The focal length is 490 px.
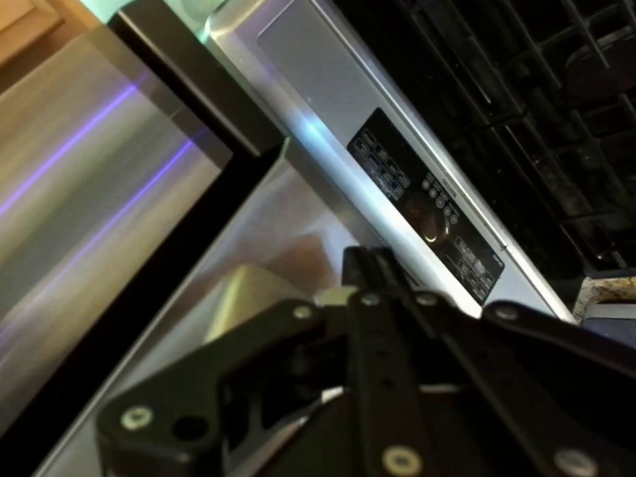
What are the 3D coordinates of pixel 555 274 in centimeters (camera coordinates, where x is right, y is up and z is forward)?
(43.9, -6.7, 93.8)

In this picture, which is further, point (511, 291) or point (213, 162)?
point (511, 291)

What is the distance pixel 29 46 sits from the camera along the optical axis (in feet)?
0.789

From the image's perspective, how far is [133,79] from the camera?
0.191 m

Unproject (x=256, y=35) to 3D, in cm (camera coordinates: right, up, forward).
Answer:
(-7.4, 24.2, 57.5)

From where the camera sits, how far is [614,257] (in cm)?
89.2

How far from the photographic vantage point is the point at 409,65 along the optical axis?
75.2cm

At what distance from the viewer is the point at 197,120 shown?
0.692ft

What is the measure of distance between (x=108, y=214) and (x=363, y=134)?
506 millimetres

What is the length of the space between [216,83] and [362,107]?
0.444 m

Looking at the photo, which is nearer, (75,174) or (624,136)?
(75,174)

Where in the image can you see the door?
[279, 218]

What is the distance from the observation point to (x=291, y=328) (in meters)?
0.114

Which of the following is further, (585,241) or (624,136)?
(585,241)

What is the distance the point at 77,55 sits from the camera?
0.582 feet

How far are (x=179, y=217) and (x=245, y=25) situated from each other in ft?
1.460

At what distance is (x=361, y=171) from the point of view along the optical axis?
0.647 metres

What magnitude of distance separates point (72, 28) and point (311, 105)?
0.371m
